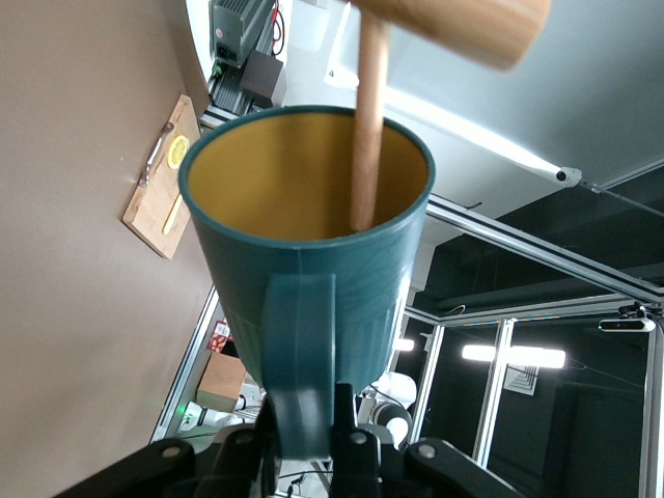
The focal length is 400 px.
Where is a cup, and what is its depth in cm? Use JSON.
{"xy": [312, 291], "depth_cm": 9.8}
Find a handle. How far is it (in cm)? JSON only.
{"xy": [375, 30], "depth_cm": 11.8}
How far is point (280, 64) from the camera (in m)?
0.841
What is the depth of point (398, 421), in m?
1.053
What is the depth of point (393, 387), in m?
1.119
